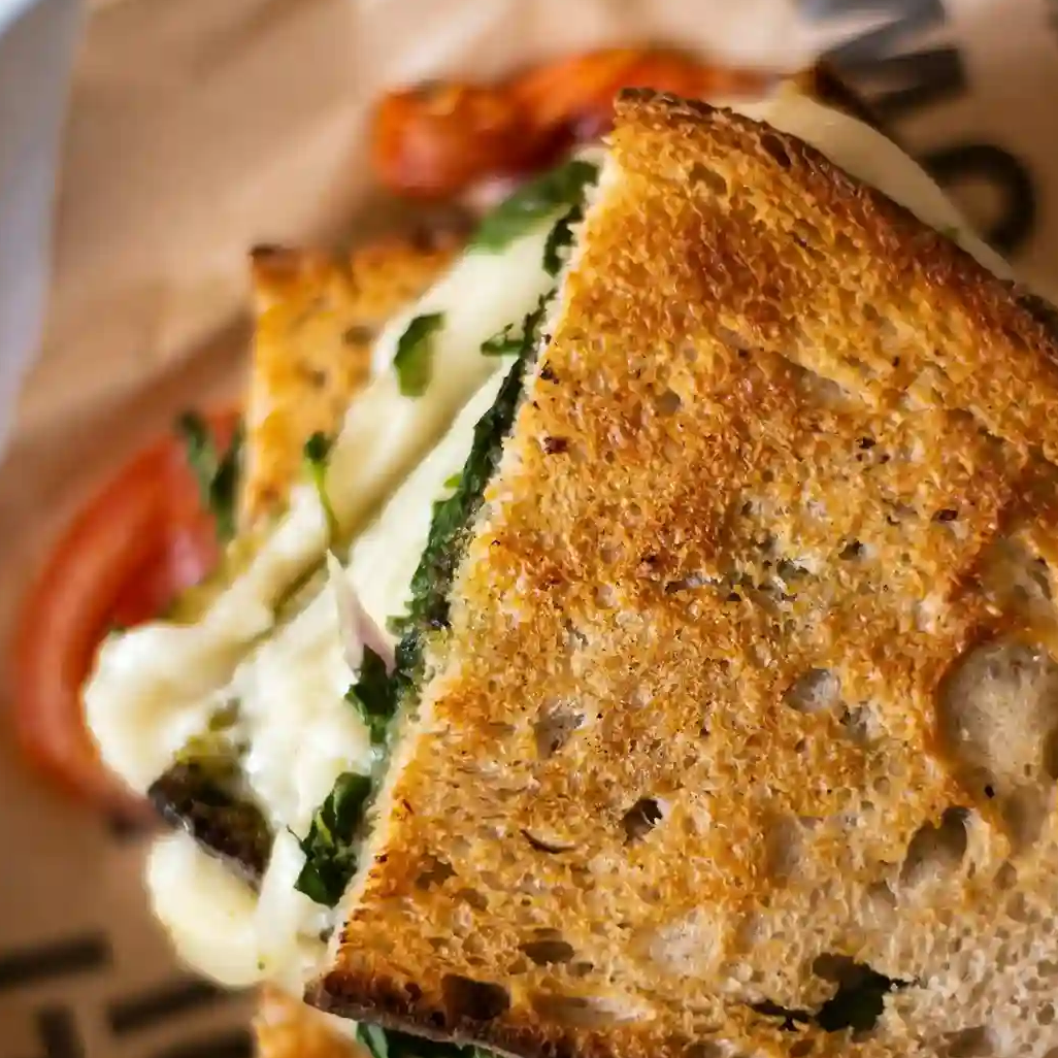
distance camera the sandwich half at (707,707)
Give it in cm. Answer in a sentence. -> The sandwich half at (707,707) appears at a camera distance of 25.5 cm.
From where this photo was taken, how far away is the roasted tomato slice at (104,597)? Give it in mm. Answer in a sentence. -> From the lens, the roasted tomato slice at (104,597) is about 291 mm away.
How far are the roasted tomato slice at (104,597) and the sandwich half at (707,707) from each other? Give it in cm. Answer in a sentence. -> Measured in 3D, the distance from the roasted tomato slice at (104,597) to the sandwich half at (707,707) is 8.2 cm.
